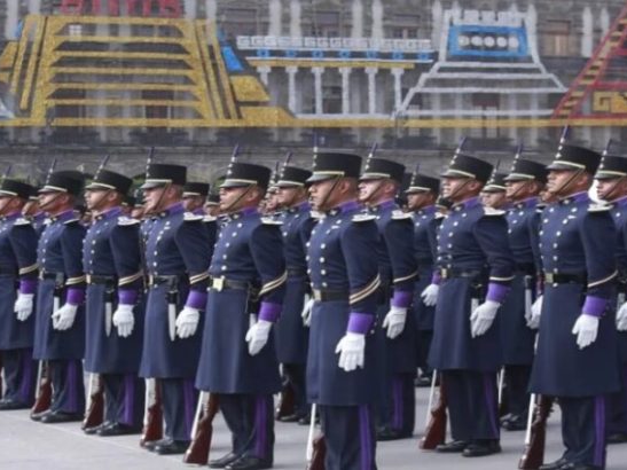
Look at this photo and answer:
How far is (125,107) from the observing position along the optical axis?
46568 millimetres

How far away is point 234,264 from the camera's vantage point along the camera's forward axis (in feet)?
33.6

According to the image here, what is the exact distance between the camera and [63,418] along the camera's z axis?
42.9 feet

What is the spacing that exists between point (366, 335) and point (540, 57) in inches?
1697

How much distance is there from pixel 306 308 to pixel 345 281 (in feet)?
9.24

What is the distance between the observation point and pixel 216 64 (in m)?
47.2

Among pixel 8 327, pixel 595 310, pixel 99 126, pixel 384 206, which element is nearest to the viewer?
pixel 595 310

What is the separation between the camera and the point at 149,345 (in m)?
11.0

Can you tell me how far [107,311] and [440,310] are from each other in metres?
2.40

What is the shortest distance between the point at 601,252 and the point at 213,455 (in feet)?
9.39

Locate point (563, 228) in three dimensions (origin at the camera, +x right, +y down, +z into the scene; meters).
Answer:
(1.38, -0.03, 9.88)

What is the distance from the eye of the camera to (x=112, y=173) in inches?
487

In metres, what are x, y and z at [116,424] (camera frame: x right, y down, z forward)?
(-1.33, 1.28, 12.14)

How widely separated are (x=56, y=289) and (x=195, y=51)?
112 feet

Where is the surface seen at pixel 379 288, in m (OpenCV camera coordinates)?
(0.37, 0.30, 10.09)

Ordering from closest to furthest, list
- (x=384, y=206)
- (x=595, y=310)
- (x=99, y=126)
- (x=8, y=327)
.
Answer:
1. (x=595, y=310)
2. (x=384, y=206)
3. (x=8, y=327)
4. (x=99, y=126)

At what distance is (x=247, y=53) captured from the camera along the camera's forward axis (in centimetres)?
4768

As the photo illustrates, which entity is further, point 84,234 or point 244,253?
point 84,234

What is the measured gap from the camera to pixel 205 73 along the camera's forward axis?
47.0 meters

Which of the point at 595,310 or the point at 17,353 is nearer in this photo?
the point at 595,310

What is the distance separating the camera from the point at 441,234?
11.1 meters

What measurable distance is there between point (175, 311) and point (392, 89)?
1533 inches

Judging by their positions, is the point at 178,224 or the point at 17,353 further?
the point at 17,353
